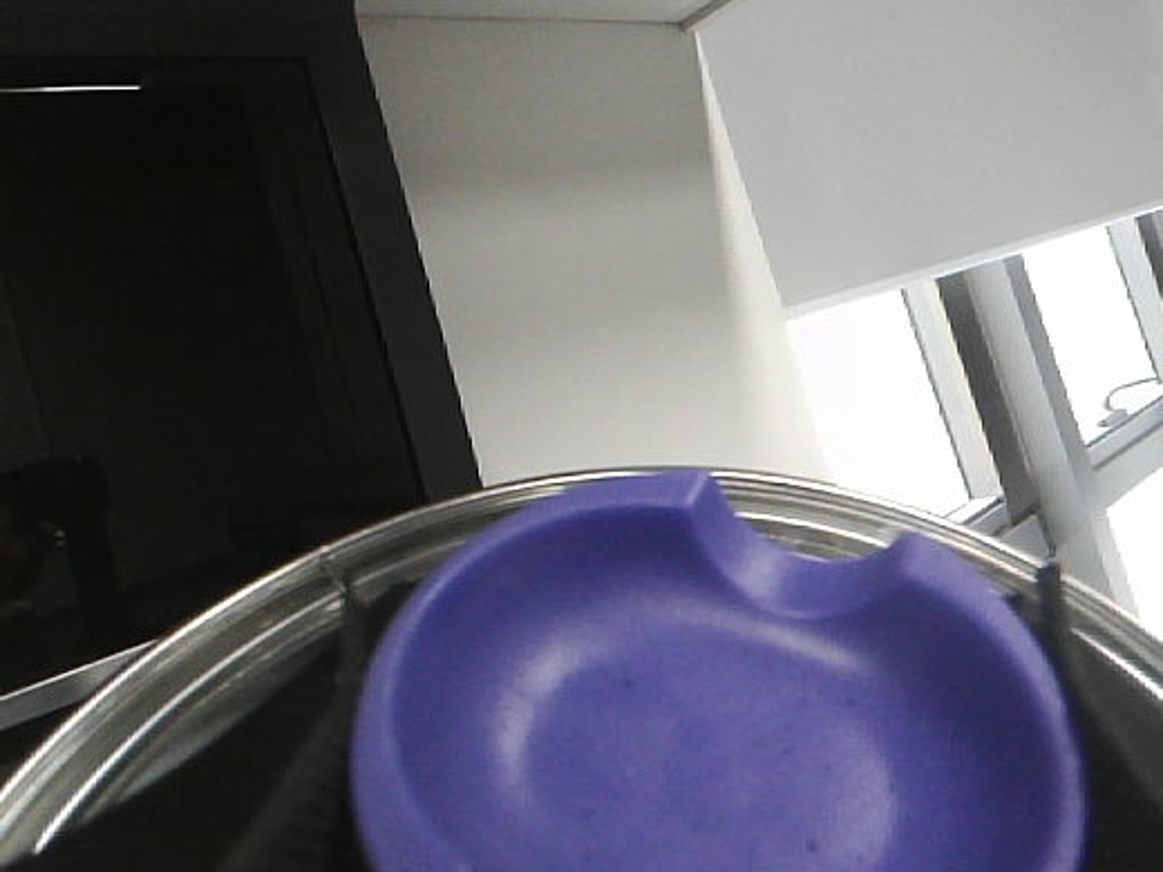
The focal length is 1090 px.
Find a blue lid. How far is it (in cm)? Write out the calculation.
Pixel: (643, 718)
Edges: (363, 702), (1063, 702)
Size in the image = 1063 - 363 = 700 px
Physical size ≈ 5.2 cm
Distance = focal length × physical size / size in the image = 1090 × 5.2 / 700 = 8.1 cm
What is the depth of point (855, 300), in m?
1.149
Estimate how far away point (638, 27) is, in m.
0.811
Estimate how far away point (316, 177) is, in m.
0.527
